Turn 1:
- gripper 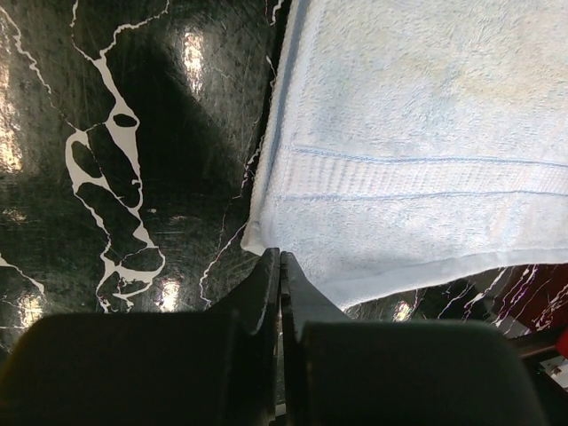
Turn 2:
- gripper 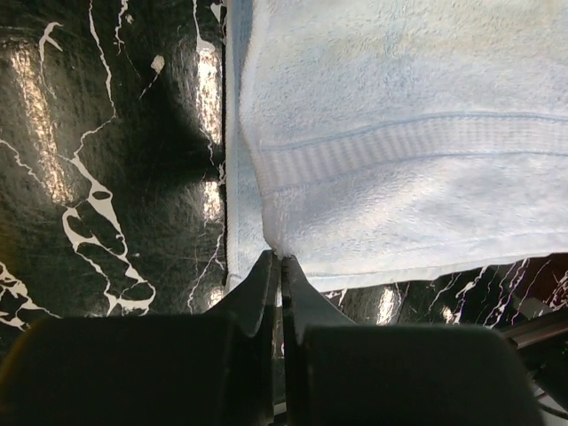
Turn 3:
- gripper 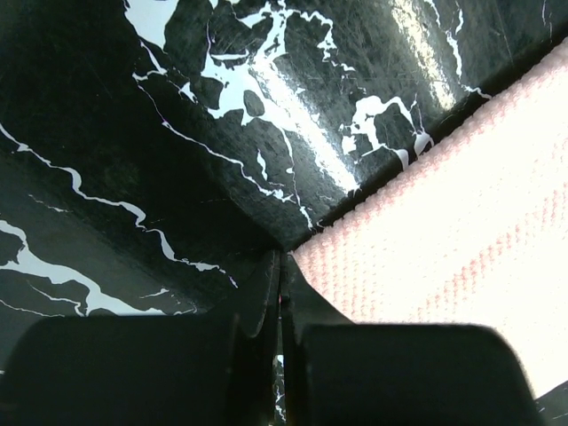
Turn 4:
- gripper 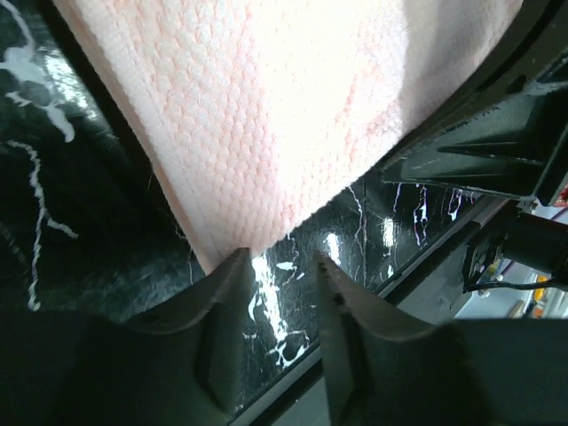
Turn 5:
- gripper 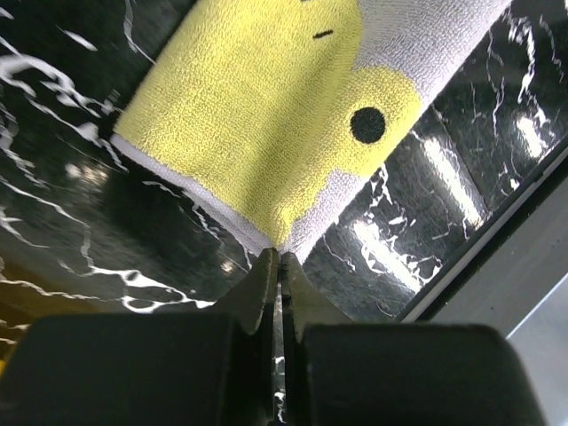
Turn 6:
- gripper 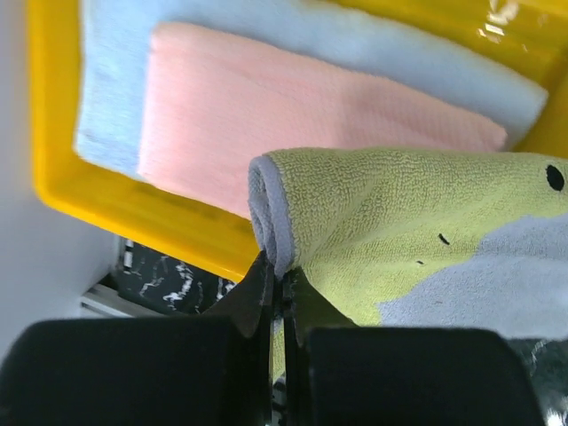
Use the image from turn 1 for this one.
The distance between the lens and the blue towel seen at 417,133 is 17 centimeters.
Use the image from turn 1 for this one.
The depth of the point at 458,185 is 20 centimeters.
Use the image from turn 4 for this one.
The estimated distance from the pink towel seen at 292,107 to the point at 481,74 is 10 centimeters.
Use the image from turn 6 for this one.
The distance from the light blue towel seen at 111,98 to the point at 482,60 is 28 centimeters.
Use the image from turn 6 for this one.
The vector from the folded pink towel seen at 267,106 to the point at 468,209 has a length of 15 centimeters.
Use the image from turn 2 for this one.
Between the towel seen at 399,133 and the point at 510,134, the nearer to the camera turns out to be the towel seen at 399,133.
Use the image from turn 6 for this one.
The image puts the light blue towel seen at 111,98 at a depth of 28 centimeters.
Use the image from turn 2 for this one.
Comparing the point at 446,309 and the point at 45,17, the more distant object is the point at 446,309.
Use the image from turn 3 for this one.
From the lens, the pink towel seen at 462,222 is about 16 centimeters away.
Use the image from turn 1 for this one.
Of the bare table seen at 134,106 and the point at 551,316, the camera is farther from the point at 551,316.
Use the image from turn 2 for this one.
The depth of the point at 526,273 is 35 centimeters.
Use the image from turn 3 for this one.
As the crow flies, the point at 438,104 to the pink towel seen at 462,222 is 6 centimeters.
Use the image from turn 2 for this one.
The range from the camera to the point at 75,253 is 17 centimeters.
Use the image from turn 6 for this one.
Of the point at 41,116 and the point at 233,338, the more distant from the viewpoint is the point at 41,116.
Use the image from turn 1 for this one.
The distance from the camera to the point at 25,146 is 11 centimeters.
